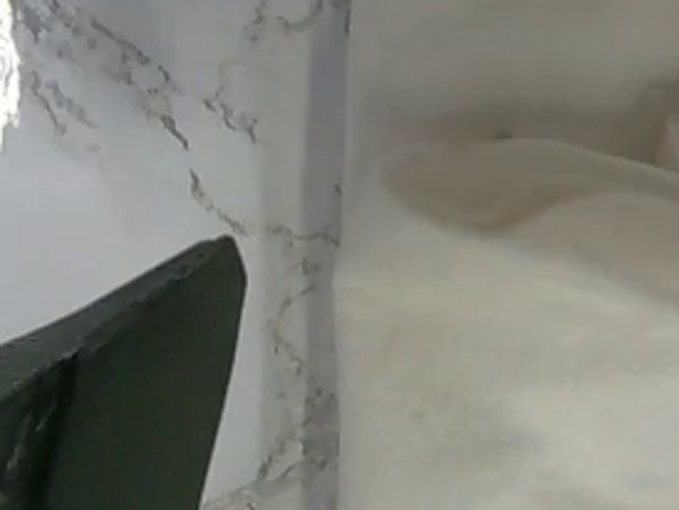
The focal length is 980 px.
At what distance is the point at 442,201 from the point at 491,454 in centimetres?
6.7

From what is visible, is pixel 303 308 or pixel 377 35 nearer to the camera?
pixel 377 35

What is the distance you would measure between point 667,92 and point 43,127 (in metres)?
0.116

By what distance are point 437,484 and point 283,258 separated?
62 millimetres

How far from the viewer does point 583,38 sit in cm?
17.6

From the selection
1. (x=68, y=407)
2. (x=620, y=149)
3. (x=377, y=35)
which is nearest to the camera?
(x=68, y=407)

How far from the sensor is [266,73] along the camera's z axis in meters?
0.173

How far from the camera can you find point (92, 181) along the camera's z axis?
0.182 m

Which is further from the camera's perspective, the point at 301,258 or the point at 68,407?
the point at 301,258

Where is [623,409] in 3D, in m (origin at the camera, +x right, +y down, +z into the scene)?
(0.064, 0.035, 0.217)

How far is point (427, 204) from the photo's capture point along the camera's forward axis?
180 mm

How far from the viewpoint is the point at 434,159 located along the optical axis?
0.605ft

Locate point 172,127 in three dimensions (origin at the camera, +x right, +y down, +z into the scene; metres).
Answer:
(-0.029, -0.023, 0.177)

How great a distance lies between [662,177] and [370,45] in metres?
0.060

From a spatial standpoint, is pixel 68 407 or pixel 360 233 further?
pixel 360 233

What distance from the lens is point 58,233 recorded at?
0.188 metres

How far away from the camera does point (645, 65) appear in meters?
0.181

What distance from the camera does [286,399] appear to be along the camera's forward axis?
0.222 metres

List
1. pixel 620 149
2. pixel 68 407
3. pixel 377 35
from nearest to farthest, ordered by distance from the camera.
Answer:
pixel 68 407, pixel 377 35, pixel 620 149

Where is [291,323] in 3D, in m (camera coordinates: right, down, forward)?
(-0.009, 0.014, 0.209)

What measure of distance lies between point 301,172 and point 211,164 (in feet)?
0.054

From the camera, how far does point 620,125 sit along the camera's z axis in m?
0.189
